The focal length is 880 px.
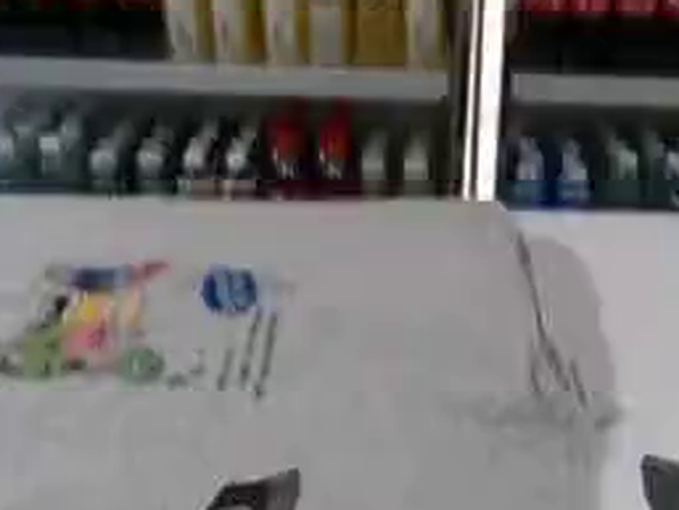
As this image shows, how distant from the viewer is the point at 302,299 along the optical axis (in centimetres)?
53.3

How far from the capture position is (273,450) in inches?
15.67

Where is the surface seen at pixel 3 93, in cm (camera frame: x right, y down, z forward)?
(-60.2, -29.1, 170.3)

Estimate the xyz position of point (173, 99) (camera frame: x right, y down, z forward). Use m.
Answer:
(-0.294, -0.280, 1.659)

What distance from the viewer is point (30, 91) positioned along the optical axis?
1673 millimetres

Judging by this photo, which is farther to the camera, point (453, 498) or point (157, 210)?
point (157, 210)

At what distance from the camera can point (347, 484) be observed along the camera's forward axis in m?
0.38

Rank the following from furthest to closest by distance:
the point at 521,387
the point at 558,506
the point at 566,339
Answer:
the point at 566,339 → the point at 521,387 → the point at 558,506

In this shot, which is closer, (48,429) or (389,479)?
(389,479)

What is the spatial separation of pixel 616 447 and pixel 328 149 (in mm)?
1097

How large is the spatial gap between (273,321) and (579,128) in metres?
1.20

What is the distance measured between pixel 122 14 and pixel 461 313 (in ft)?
3.44

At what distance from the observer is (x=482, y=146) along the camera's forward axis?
50.79 inches

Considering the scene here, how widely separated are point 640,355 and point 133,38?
113.7 centimetres

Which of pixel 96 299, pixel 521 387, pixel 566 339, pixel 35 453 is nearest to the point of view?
pixel 35 453

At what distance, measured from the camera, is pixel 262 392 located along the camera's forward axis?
0.44 metres

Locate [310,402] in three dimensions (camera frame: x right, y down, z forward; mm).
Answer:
(-13, 73, 433)

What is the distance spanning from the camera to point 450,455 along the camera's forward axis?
392 millimetres

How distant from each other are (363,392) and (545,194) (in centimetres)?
105.8

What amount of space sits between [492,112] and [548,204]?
24.2cm

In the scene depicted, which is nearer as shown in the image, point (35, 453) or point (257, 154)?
point (35, 453)

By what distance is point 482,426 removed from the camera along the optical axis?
0.41 meters

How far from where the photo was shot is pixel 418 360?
0.47m
